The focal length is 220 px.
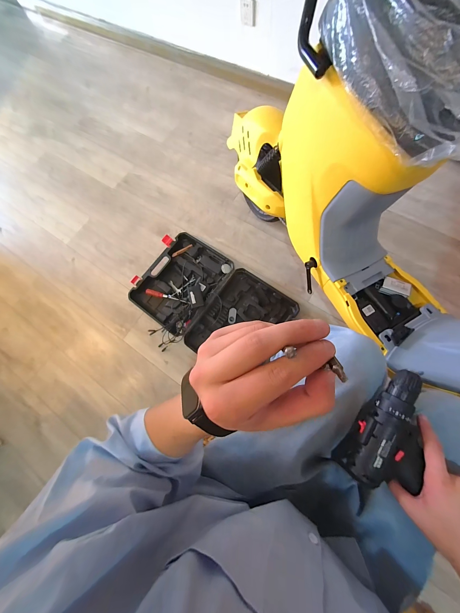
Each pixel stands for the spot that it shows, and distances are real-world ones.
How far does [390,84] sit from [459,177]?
1.06 m

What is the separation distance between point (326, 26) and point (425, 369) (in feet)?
2.44

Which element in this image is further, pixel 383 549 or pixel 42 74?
pixel 42 74

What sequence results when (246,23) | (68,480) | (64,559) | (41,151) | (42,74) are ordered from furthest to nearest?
(42,74) → (41,151) → (246,23) → (68,480) → (64,559)

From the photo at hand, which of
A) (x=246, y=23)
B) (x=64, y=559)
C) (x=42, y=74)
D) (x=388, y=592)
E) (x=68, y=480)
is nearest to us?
(x=64, y=559)

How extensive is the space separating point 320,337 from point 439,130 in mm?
447

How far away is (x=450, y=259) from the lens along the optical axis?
0.93 metres

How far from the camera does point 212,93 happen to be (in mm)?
1300

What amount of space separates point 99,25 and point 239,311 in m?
2.30

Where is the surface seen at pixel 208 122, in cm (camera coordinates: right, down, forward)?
(-12.0, -104.0, 125.7)

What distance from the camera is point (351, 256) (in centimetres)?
67.9

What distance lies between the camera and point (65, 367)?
3.096 feet

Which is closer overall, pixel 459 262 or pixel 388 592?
pixel 388 592

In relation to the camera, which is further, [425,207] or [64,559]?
[425,207]

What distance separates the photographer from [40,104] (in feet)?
4.77

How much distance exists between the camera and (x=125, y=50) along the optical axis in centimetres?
149.2

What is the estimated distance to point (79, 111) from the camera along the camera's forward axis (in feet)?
4.56

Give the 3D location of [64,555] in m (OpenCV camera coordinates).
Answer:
(-0.122, 0.183, 0.164)

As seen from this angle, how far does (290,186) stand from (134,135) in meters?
1.12

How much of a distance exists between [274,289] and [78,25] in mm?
2436

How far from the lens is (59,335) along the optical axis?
0.97 metres

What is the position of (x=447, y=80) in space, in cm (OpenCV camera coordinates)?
(30.4, -31.5, 31.2)

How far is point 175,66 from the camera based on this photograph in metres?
1.39
